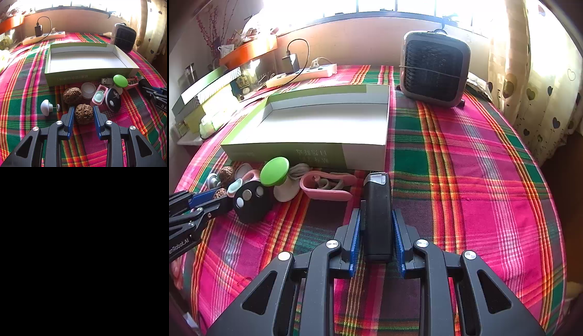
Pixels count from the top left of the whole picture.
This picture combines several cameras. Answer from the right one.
the black bar at column 377, row 215 width, estimated - 0.02 meters.
deeper of the grey heater at column 434, row 68 and the plaid cloth at column 467, row 181 - The grey heater.
the plaid cloth at column 467, row 181–the pink clip at column 326, row 187 distance - 0.14 meters.
estimated depth of the pink clip at column 326, row 187 - 0.13 meters.
distance from camera to the black bar at column 377, row 215 - 0.10 meters.
est. distance the grey heater at column 434, row 68 to the black bar at column 377, row 215 - 0.23 meters.
